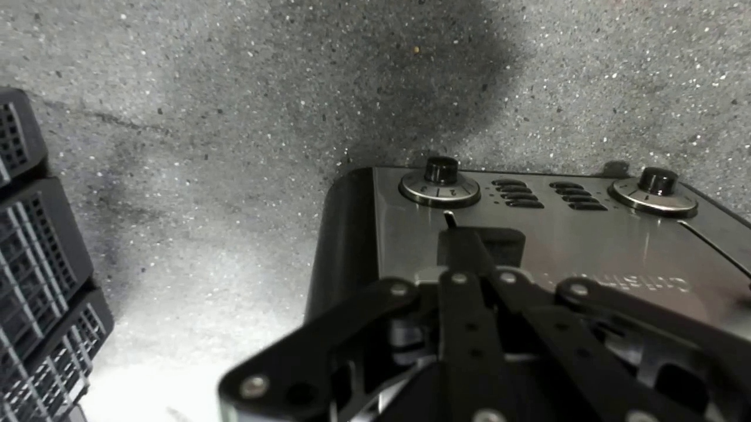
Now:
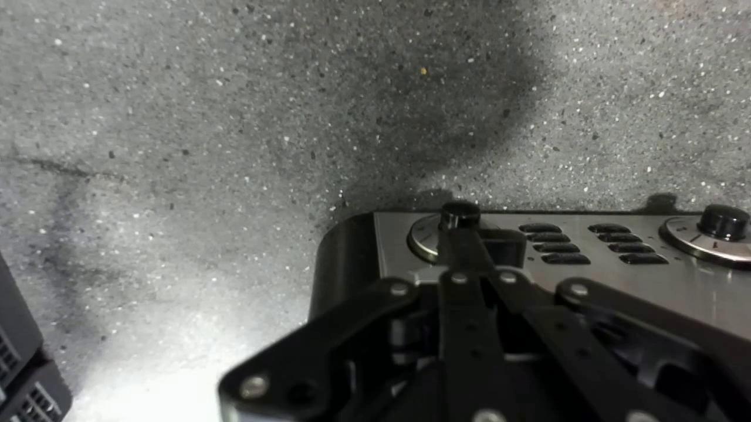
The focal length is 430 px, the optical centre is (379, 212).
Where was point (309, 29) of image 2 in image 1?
[324, 12]
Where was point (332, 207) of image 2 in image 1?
[338, 163]
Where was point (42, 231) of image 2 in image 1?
[99, 174]
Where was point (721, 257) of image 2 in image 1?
[654, 208]
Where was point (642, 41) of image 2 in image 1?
[598, 30]
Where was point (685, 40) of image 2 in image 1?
[633, 30]
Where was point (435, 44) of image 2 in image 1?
[427, 27]
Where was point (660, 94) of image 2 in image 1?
[614, 75]
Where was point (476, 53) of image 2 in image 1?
[460, 36]
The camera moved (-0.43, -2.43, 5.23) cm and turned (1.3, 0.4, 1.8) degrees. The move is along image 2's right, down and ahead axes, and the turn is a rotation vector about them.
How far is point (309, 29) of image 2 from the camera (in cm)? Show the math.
Same point in image 1: (324, 12)
Lens distortion: small
With the camera's turn undone = (324, 12) rotated by (-1.3, -0.4, -1.8) degrees = (315, 25)
Parallax in x = 315 − 309 = 6 px, too small to triangulate
Depth ≈ 21.1 cm
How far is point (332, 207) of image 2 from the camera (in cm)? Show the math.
Same point in image 1: (338, 163)
Lens distortion: small
With the camera's turn undone = (338, 163) rotated by (-1.3, -0.4, -1.8) degrees = (334, 174)
Parallax in y = 174 − 207 = -33 px
Pixels from centre = 174 − 212 = -38 px
Depth = (focal length × move down − pixels from centre × move ahead) / parallax = (430 × (-2.43) − (-38) × 5.23) / (-33) = (-1044.9 − (-198.74)) / (-33) = -846.16 / (-33) = 25.6 cm
